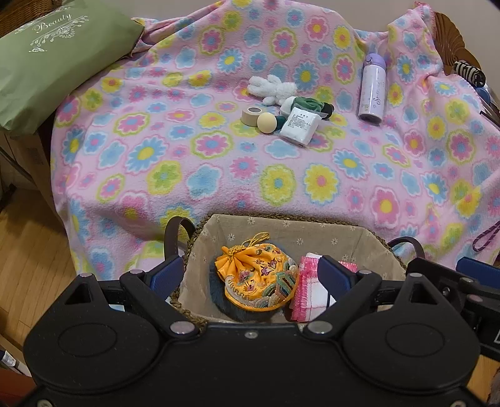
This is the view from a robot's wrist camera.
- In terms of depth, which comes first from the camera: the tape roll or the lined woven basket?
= lined woven basket
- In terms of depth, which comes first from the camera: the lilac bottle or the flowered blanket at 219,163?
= flowered blanket
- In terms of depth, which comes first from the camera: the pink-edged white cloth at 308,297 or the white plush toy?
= pink-edged white cloth
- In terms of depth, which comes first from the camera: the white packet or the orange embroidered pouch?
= orange embroidered pouch
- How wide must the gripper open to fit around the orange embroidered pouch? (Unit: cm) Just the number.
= 7.7
